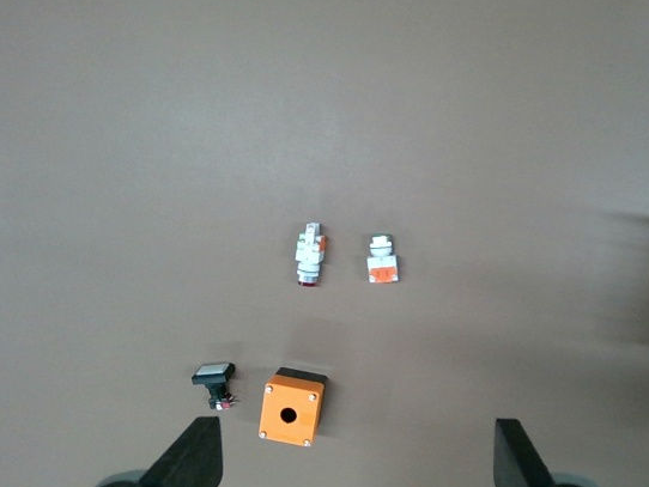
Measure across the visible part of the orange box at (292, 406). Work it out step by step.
Real size ≈ 7.5 cm
Edge pixels: (263, 401), (320, 411)
Size in the image = √((320 − 263)² + (411 − 401)²) = 58 px
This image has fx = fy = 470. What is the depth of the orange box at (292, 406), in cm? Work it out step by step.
Distance = focal length × real size / size in the image = 470 × 7.5 / 58 = 60.8 cm
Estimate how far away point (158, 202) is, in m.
0.64
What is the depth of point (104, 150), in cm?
63.3
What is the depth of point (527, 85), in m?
0.60
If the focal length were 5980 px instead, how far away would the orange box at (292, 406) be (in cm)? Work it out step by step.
Distance = focal length × real size / size in the image = 5980 × 7.5 / 58 = 773.3 cm
